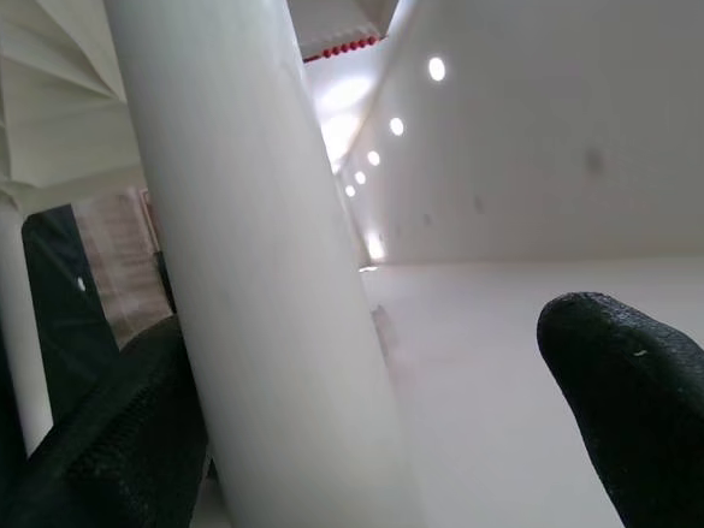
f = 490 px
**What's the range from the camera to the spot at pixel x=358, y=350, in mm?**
That's 72 mm.

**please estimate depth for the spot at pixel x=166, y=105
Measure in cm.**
I'd say 6.6 cm.

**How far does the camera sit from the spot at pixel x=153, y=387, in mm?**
Its depth is about 65 mm.

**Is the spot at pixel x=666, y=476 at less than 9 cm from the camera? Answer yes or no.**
yes

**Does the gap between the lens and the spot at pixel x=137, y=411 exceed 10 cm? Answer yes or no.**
no

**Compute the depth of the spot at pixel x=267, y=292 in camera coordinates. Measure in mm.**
I'd estimate 67 mm.

